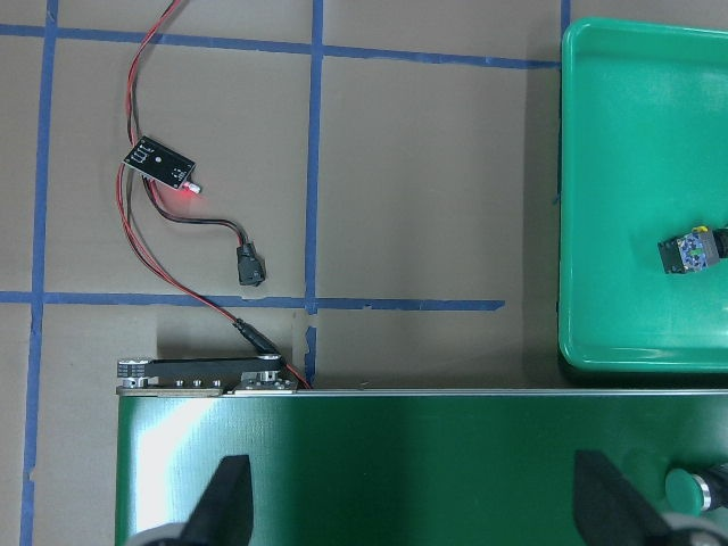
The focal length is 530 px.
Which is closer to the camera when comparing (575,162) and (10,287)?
(10,287)

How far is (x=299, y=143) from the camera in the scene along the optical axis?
494 mm

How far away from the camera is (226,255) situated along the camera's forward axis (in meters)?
0.483

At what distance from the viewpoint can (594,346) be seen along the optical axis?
51.1 centimetres

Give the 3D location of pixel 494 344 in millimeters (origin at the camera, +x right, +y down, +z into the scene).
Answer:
(122, 66, 507)

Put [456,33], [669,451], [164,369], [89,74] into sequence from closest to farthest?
[164,369] → [669,451] → [89,74] → [456,33]

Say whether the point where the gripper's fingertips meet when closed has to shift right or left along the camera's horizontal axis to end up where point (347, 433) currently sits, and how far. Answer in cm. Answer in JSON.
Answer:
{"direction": "left", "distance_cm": 2.8}

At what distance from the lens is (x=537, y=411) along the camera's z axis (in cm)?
42.9

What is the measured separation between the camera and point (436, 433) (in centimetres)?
42.1

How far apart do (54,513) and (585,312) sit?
519mm

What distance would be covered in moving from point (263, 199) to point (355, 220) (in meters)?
0.087

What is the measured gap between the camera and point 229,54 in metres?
0.491

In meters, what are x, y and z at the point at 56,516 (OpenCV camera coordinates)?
(-0.272, 0.212, 0.459)

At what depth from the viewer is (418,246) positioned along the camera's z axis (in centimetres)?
50.2

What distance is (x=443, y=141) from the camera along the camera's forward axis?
50.9 cm

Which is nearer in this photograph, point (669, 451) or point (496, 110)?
point (669, 451)

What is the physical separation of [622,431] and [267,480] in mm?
291

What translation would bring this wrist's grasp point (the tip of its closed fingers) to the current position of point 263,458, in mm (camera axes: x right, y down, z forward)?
(-93, 85, 249)

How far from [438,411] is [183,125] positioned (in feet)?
1.113

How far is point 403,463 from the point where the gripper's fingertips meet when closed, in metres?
0.274

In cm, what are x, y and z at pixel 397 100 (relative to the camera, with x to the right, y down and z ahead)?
(2.9, -16.7, 50.6)

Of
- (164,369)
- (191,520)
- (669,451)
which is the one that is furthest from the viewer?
(669,451)

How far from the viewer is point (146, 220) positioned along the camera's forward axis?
1.565 ft

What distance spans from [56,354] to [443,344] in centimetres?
34.8

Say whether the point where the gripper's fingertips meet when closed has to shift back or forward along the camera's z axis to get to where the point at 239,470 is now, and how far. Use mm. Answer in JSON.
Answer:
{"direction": "back", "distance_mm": 25}

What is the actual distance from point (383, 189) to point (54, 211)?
298 millimetres
